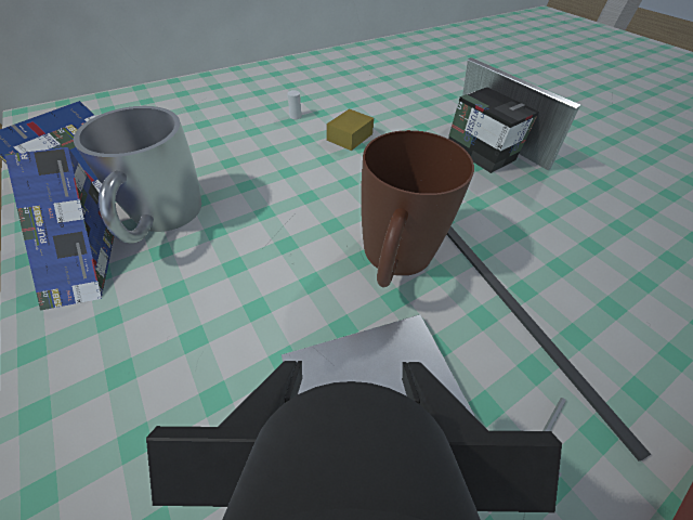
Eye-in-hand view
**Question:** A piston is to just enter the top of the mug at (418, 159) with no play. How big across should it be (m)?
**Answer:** Approximately 0.076 m

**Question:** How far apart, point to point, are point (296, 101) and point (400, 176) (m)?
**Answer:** Approximately 0.227 m

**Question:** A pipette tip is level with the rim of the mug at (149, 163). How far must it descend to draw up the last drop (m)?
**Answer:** Approximately 0.082 m

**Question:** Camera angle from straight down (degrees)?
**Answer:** Approximately 40 deg

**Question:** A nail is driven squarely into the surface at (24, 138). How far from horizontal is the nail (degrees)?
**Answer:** Approximately 65 deg

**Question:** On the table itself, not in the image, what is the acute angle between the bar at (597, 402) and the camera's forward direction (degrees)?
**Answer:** Approximately 25 deg

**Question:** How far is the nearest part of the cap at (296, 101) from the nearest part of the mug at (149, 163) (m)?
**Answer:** Approximately 0.175 m

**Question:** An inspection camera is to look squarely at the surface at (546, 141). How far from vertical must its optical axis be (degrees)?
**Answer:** Approximately 77 deg

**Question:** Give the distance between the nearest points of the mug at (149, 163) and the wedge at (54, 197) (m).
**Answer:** Approximately 0.007 m

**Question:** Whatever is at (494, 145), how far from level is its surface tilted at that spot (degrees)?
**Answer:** Approximately 90 deg

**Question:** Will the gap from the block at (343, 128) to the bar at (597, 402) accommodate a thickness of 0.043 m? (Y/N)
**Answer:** Y

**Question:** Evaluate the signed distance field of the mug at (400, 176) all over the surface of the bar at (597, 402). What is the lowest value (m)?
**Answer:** Approximately 0.020 m

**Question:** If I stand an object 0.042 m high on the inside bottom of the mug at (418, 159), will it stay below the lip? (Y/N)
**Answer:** Y

